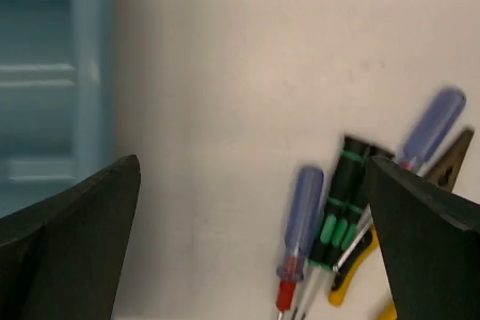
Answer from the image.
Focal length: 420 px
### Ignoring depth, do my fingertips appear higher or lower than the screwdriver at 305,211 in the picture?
Higher

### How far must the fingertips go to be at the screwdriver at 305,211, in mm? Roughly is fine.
About 160 millimetres

